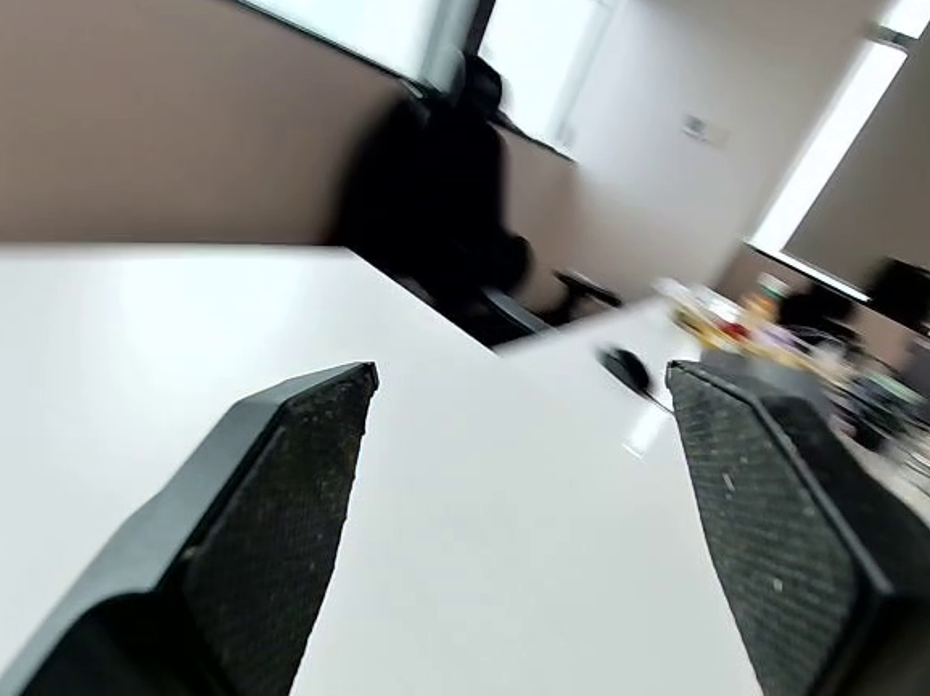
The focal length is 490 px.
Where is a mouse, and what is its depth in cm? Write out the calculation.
Position in the image: (618, 362)
Edge pixels: (605, 349), (650, 388)
Apparent span = √((650 − 605)² + (388 − 349)²) = 60 px
Physical span ≈ 8.3 cm
Depth = focal length × physical span / apparent span = 490 × 8.3 / 60 = 67.8 cm
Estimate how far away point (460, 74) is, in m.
1.139
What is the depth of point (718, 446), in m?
0.080
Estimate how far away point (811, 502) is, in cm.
5.7
